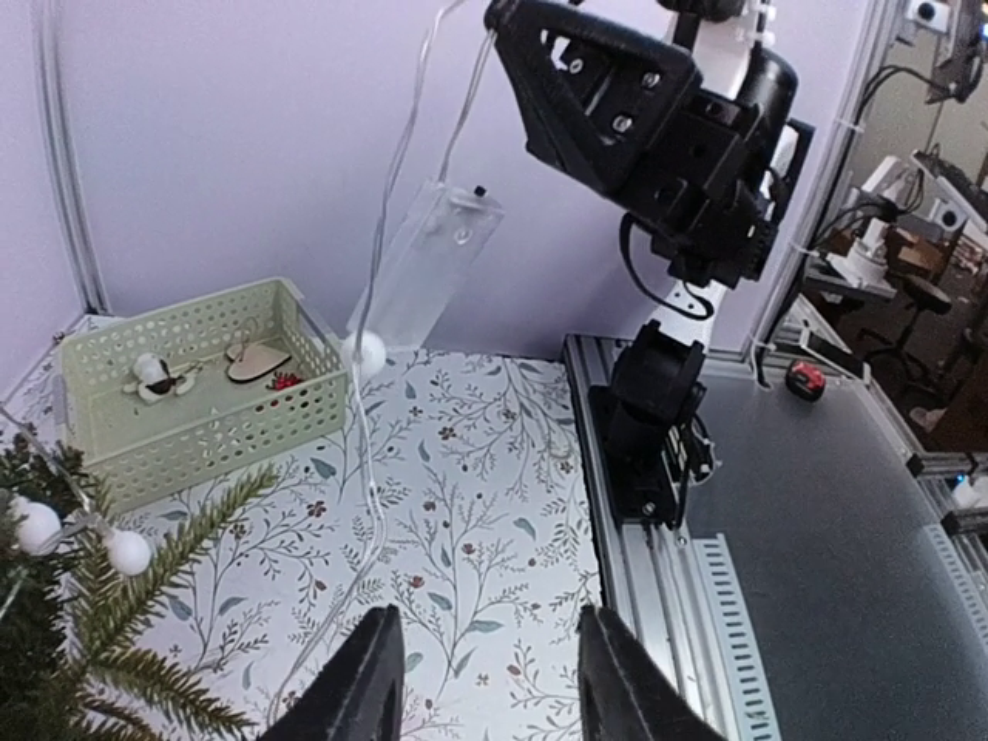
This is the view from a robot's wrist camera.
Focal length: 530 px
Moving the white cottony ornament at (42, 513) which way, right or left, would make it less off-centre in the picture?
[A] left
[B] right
B
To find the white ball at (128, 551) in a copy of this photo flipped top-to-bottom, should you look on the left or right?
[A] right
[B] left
B
